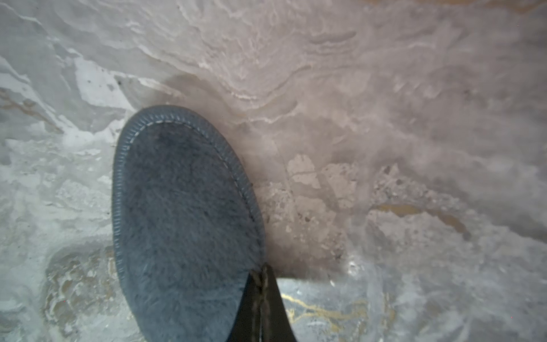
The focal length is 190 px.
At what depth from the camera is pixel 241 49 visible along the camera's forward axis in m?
0.083

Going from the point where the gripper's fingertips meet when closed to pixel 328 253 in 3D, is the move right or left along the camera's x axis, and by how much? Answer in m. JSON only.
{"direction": "right", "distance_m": 0.031}

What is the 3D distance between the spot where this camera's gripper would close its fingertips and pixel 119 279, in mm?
93

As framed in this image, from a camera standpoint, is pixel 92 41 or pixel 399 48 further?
pixel 92 41

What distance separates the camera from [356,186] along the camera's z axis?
0.085 meters

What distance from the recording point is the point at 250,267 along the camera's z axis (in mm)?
95

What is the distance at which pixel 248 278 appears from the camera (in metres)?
0.085

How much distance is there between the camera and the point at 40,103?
10.8 cm

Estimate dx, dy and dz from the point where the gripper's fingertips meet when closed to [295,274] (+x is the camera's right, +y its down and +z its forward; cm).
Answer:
(1.7, 0.0, 0.4)

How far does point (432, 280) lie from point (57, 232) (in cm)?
21.5

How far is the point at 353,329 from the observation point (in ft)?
0.322

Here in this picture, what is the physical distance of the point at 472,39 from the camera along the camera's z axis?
0.224ft

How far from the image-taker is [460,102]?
0.072 m

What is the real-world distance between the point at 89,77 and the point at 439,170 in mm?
170

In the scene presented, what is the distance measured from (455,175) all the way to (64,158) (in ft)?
0.648

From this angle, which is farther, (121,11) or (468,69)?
(121,11)

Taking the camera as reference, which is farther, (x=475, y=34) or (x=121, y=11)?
(x=121, y=11)

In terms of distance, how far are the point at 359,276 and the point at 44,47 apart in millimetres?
196

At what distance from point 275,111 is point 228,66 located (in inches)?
1.11

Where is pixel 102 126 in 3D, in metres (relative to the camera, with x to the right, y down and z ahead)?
(-0.086, -0.022, 0.104)

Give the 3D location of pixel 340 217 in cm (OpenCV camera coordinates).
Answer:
(3.7, 2.1, 8.9)

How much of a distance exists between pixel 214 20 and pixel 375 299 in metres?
0.142

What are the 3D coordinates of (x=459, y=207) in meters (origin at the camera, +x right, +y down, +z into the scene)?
(0.081, 0.015, 0.078)

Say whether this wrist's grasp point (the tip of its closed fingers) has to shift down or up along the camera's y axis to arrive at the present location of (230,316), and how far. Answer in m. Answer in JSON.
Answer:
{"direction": "down", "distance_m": 0.023}

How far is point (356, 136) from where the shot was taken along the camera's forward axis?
8.1 centimetres
